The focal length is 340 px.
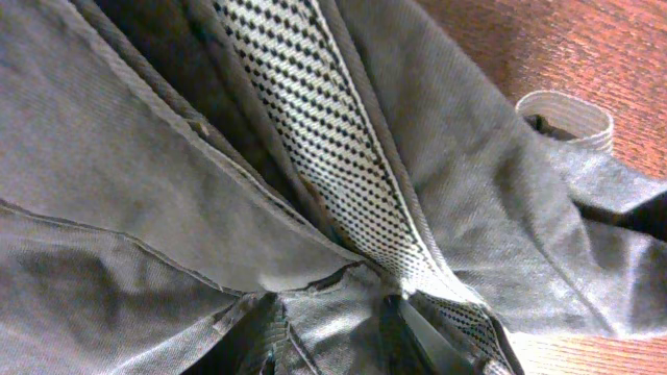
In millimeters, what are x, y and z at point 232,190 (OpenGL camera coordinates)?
(-25, -1, -85)

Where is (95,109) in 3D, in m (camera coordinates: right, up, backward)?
(-0.053, 0.017, -0.075)

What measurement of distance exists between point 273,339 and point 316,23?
0.078 m

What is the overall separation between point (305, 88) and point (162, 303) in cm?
7.3

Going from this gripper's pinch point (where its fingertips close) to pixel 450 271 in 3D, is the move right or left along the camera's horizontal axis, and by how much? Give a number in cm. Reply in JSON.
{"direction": "right", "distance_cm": 3.5}

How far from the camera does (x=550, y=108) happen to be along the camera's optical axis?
8.8cm

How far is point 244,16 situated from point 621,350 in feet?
0.567

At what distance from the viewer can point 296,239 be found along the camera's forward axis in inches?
3.62

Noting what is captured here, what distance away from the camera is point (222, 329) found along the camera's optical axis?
0.328 ft

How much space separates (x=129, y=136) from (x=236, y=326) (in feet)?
0.164

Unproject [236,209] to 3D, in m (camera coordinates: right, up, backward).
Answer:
(-0.024, -0.006, -0.087)

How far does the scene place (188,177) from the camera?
0.274 feet

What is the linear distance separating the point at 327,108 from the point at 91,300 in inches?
3.35

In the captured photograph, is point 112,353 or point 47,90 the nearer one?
point 47,90

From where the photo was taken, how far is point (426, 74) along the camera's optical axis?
8.0 centimetres

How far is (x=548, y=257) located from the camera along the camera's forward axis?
9.5cm

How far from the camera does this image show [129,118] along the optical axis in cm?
7.7

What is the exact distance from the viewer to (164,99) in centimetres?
7.6

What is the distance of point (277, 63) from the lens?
0.073 metres

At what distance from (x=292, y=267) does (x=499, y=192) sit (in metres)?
0.059

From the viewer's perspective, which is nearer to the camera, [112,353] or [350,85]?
[350,85]

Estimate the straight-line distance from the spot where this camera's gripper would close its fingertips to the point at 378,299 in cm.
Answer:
1.5

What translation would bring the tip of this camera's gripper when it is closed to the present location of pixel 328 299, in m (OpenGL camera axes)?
(0.000, 0.001, -0.005)
